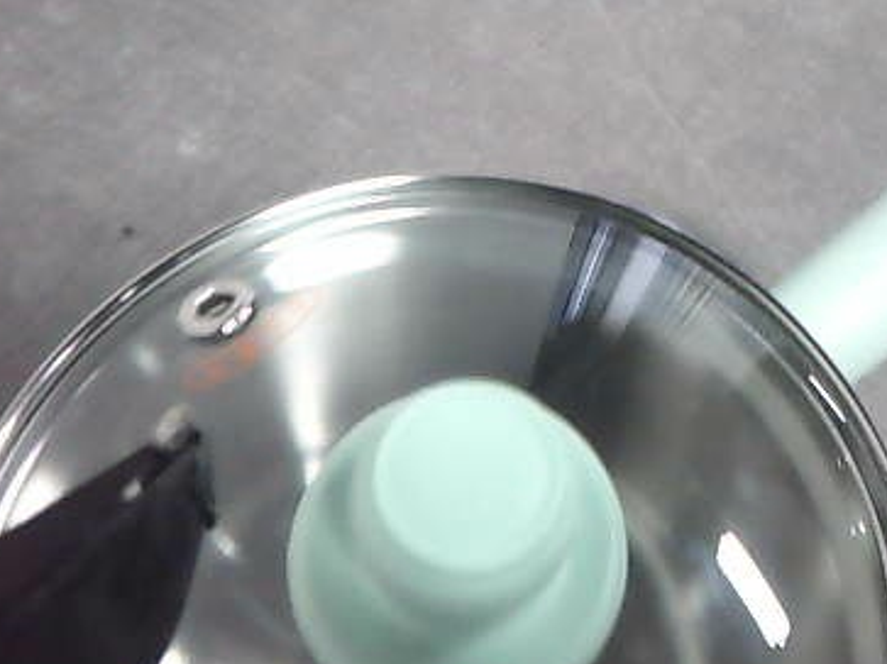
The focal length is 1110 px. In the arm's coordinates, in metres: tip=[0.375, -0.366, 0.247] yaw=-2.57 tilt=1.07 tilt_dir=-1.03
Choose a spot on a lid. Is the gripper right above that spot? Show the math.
Lid: pixel (406, 289)
Going straight down, the gripper lands at: (560, 576)
Error right in the image ≈ -0.028 m
Error up in the image ≈ 0.069 m
Image right, in the arm's axes = (cos(yaw), sin(yaw)) = (cos(-2.57), sin(-2.57)) = (-0.841, -0.541)
Image up, in the arm's axes = (-sin(yaw), cos(yaw)) = (0.541, -0.841)
Move = error right · image right + error up · image up = -0.028 · (-0.841, -0.541) + 0.069 · (0.541, -0.841) = (0.061, -0.043) m
Target = tip + move = (0.375, -0.366) + (0.061, -0.043) = (0.436, -0.409) m
Distance to move = √(0.061² + (-0.043)²) = 0.075 m
Lined up (within 0.02 m)? 0.075 ≥ 0.02, so no
